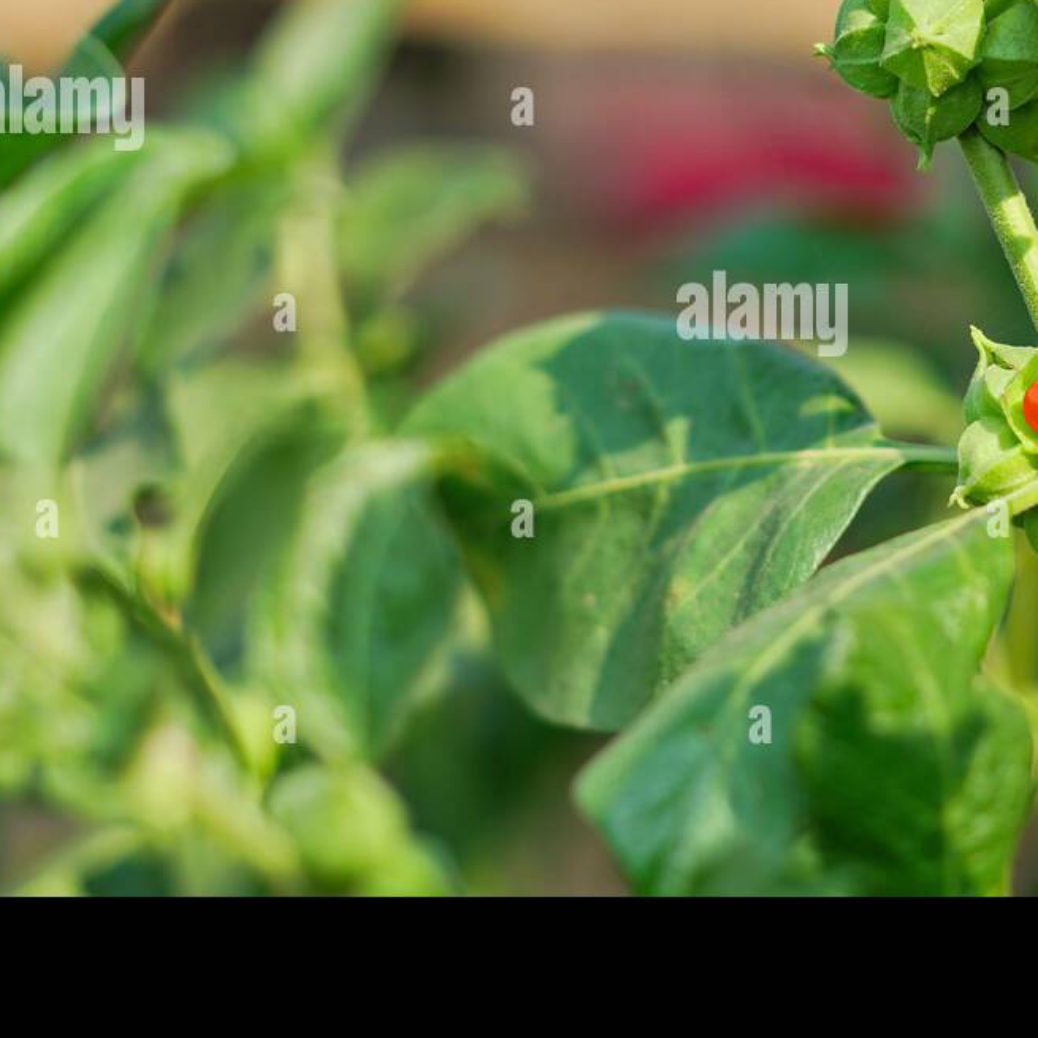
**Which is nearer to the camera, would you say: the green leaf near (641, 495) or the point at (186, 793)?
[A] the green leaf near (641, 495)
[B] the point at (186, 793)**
A

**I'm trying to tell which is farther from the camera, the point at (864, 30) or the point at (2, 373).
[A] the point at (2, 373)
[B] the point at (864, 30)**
A

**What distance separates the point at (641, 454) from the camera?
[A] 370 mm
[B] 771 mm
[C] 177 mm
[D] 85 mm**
A

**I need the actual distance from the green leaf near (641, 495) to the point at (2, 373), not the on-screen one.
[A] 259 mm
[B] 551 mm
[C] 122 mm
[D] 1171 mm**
C

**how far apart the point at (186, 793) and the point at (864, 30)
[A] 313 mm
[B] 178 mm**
B

